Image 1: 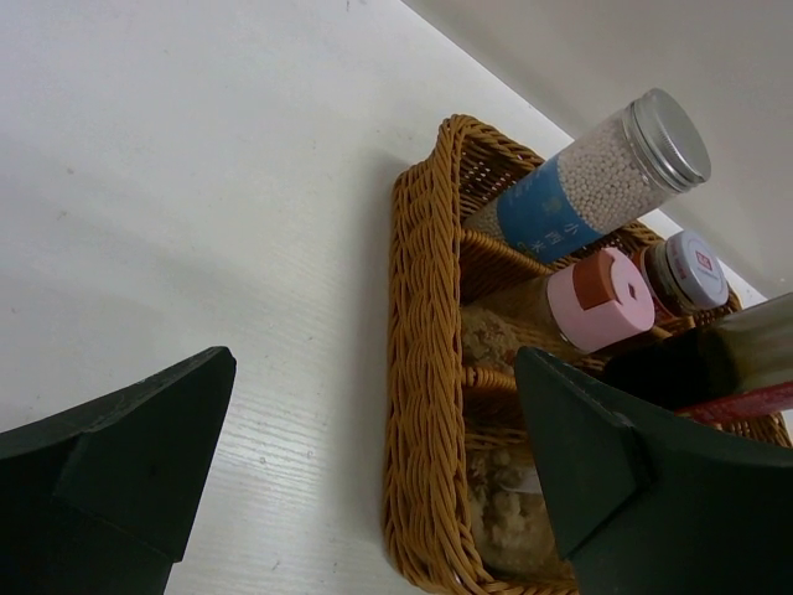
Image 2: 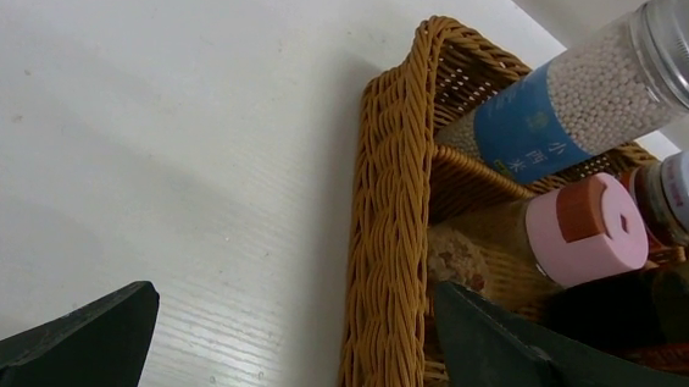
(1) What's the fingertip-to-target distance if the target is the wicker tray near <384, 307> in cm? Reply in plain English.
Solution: The wicker tray near <384, 307> is 8.7 centimetres away.
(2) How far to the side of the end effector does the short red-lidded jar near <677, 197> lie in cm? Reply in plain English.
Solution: 24.2 centimetres to the right, approximately.
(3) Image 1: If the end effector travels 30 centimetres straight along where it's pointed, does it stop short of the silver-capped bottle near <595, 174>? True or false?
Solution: False
